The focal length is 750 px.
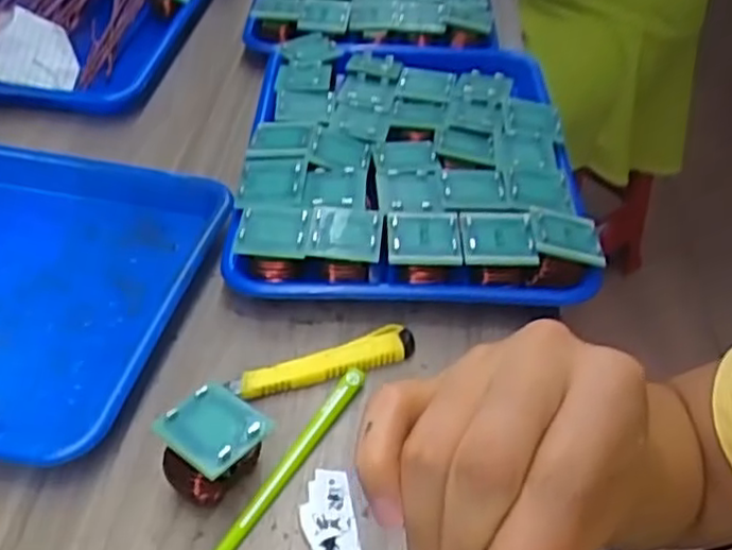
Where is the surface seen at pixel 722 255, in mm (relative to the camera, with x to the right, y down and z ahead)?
(800, -44, 1681)

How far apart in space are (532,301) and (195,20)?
1.542 ft

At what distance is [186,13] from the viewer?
2.440 ft

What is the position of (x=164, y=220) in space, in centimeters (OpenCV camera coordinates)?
(-14.9, -4.1, 55.6)

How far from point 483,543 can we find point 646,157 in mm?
1147

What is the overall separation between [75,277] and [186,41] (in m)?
0.30

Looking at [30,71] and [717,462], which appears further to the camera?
[30,71]

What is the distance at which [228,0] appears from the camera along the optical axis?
0.81 metres

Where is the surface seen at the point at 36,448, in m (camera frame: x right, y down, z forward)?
(-0.169, 0.089, 0.385)

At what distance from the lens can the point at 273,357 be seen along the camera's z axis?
0.48 metres

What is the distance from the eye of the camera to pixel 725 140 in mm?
1594

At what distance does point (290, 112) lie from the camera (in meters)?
0.59

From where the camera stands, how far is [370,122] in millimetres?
588

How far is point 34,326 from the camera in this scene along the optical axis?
48.0 centimetres

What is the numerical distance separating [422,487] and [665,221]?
158.5 centimetres

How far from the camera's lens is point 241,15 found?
2.606 ft

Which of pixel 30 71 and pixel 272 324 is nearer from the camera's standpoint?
pixel 272 324

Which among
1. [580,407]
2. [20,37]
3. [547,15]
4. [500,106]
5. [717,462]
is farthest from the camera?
[547,15]

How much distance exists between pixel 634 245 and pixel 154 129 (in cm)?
119.5

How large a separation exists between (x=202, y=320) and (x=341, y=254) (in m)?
0.10

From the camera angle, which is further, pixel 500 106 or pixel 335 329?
pixel 500 106

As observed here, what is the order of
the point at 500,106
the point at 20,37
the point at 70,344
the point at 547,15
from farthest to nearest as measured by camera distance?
the point at 547,15
the point at 20,37
the point at 500,106
the point at 70,344

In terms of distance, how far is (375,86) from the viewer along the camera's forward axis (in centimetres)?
62.5
